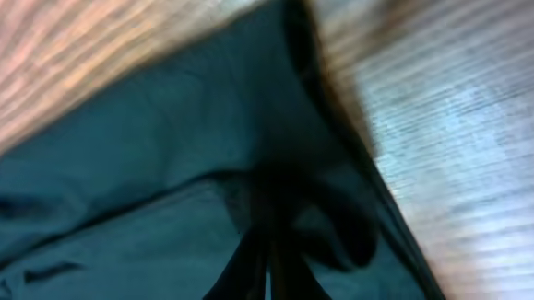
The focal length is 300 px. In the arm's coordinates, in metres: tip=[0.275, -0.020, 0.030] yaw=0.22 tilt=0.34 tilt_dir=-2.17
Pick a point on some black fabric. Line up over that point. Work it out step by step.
Black fabric: at (178, 153)
Where the gripper would land: (289, 165)
Error right in the picture: about -0.050 m
Error up in the picture: about -0.005 m (as if seen from straight overhead; perspective puts the point's pixel above the landing spot)
Picture right, in the arm's axes = (cos(yaw), sin(yaw)) = (cos(0.22), sin(0.22)) = (0.976, 0.218)
Picture up, in the arm's axes = (-sin(yaw), cos(yaw)) = (-0.218, 0.976)
Move = error right * picture right + error up * picture up = -0.050 * (0.976, 0.218) + (-0.005) * (-0.218, 0.976) = (-0.048, -0.016) m
Goal = tip + move = (0.275, -0.020) + (-0.048, -0.016) = (0.227, -0.036) m
Length of the move = sqrt((-0.048)^2 + (-0.016)^2) = 0.051 m
Already lined up (within 0.02 m)? 0.051 >= 0.02, so no
